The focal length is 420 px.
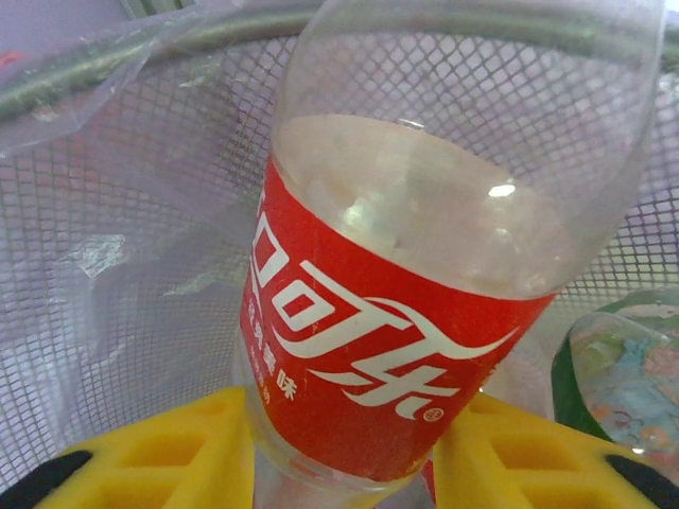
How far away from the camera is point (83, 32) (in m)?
0.257

